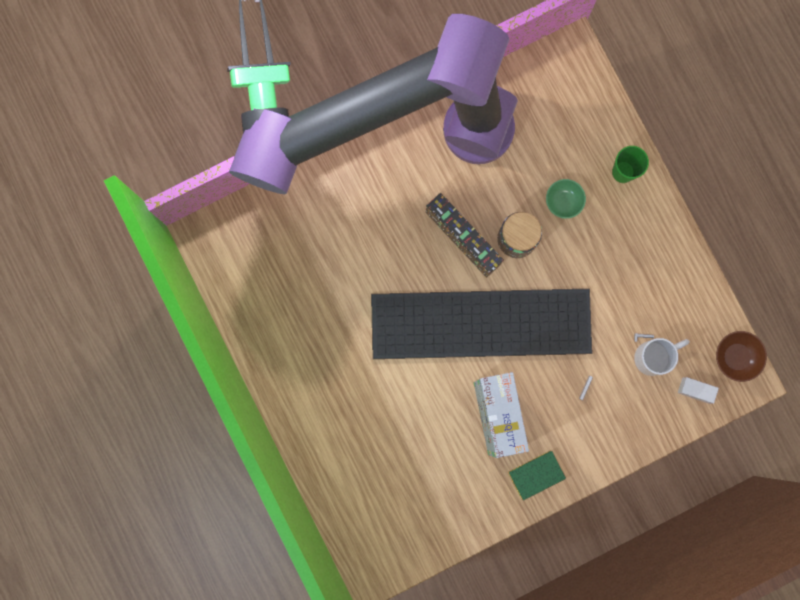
1. Checking: how far is the jar at (519,235) from my camera right now?
258 centimeters.
2. Taking 430 centimeters as the threshold, is the cup at (630,164) beyond it from the camera?
No.
3. Need to know if point (716,443) is further from the camera than point (535,294).
Yes.
4. checking depth order, the keyboard at (481,323) or point (25,429) nearer the camera?
The keyboard at (481,323).
5. Which is the more faraway one, the bowl at (565,198) or point (92,451)?
Point (92,451).
6. Give me the range from the camera to point (283,598).
330 centimeters.
